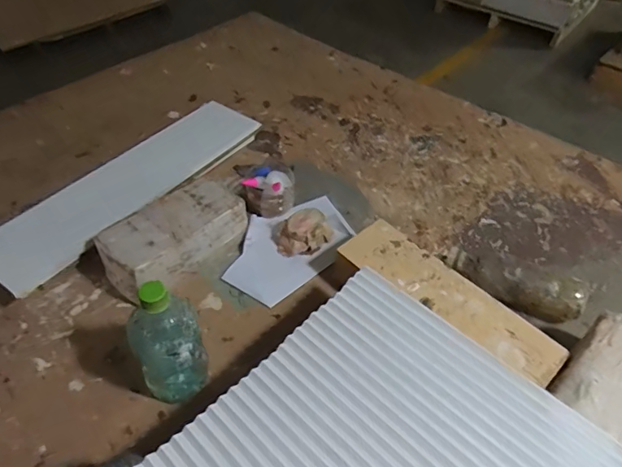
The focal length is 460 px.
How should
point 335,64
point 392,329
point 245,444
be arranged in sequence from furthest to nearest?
1. point 335,64
2. point 392,329
3. point 245,444

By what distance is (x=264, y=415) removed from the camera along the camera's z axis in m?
0.516

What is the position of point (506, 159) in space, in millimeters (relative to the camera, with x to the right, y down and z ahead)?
(410, -156, 967)

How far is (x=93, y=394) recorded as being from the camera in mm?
617

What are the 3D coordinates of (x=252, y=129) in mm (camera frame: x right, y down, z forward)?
(-121, -215, 943)

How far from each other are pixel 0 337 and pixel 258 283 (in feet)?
1.280

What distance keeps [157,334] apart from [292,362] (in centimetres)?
16.2

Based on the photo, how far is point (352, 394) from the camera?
53.4cm

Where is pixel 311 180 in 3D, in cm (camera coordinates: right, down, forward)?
(0.0, -10.9, 93.6)

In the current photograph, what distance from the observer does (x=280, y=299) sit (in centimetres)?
74.2

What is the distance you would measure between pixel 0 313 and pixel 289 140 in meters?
0.639

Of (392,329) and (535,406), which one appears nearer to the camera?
(535,406)

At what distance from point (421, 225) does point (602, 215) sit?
13.22 inches

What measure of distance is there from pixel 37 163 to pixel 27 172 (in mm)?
31

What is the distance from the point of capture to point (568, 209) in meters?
0.873

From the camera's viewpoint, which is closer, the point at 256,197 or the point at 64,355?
the point at 64,355

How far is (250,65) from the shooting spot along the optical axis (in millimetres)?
1284

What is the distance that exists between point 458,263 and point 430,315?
187 mm

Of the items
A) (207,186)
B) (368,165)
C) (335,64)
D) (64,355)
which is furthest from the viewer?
(335,64)

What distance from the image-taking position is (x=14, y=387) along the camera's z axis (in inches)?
24.40

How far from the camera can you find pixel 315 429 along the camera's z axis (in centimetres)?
51.6

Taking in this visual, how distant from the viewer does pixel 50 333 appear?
67.6cm

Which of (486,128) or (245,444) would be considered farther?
(486,128)
